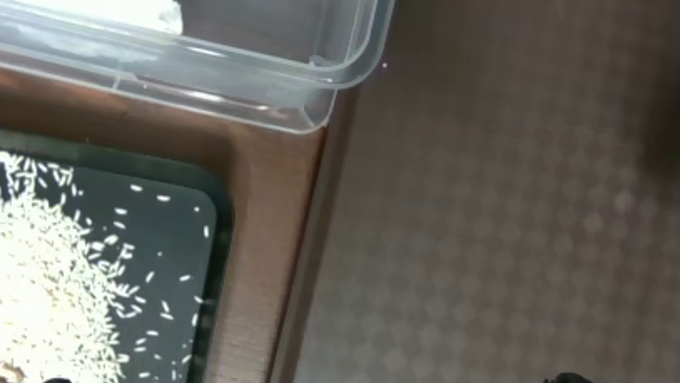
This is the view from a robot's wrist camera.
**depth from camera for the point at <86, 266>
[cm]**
about 28.9 centimetres

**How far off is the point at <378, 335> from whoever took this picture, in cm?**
about 31.7 centimetres

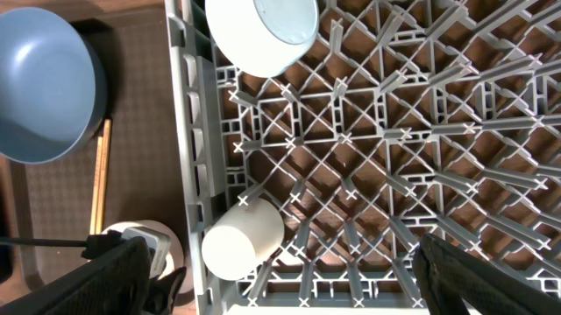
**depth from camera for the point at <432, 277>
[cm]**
about 8.8 centimetres

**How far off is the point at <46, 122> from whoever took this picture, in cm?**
about 42.0 centimetres

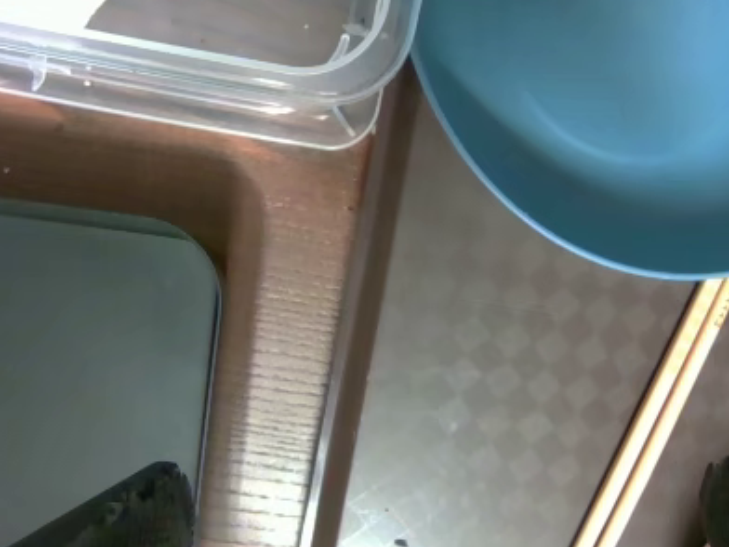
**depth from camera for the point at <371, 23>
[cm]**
about 23.2 centimetres

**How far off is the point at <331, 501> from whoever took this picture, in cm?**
about 25.2 centimetres

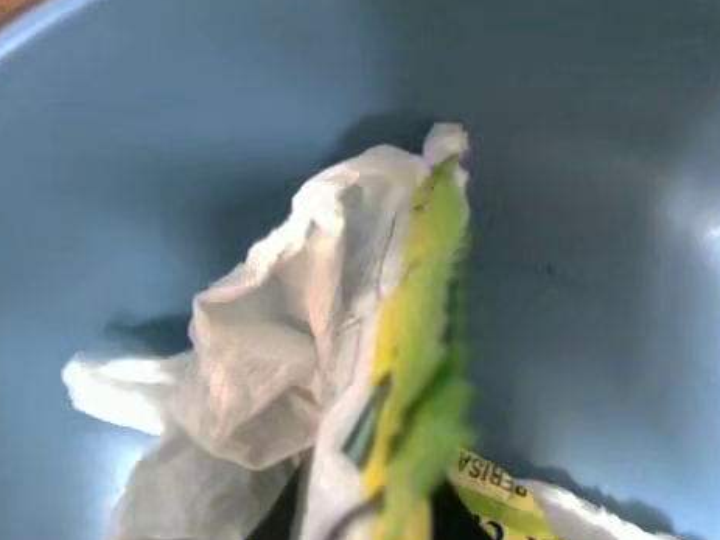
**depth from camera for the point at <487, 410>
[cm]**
about 10.2 centimetres

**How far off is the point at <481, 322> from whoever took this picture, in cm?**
about 10.1 centimetres

